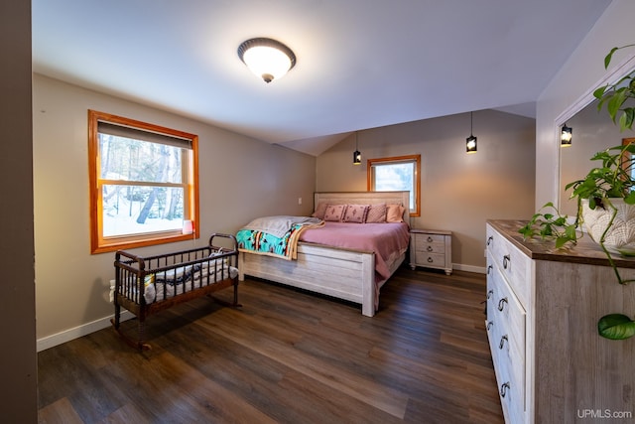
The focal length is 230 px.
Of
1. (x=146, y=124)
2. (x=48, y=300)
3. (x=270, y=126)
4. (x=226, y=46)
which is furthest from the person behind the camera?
(x=270, y=126)

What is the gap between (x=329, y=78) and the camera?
6.18 feet

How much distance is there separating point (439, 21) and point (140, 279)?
2.63 metres

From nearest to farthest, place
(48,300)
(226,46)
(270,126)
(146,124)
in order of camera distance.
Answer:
(226,46)
(48,300)
(146,124)
(270,126)

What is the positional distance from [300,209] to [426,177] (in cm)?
245

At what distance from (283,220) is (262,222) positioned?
323 mm

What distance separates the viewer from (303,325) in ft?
7.02

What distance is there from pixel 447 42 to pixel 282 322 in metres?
2.55

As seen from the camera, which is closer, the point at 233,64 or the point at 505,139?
the point at 233,64

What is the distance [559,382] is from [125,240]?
3.16 meters

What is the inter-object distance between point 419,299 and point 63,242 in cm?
350

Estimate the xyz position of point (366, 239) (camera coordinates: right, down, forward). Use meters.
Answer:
(0.53, 0.30, 2.45)

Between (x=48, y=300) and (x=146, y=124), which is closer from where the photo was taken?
(x=48, y=300)

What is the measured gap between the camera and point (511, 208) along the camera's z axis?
335 centimetres

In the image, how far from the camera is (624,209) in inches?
29.0

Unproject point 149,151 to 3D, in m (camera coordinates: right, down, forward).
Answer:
(-1.84, -0.66, 2.47)

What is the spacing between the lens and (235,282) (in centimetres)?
240

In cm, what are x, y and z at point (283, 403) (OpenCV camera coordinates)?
(-20, 112, 133)

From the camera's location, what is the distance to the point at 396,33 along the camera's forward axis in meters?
1.36

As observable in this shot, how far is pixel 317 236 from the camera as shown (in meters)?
2.73

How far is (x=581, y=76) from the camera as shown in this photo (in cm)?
142

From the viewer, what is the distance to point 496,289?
1.49 metres

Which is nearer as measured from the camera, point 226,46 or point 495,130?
point 226,46
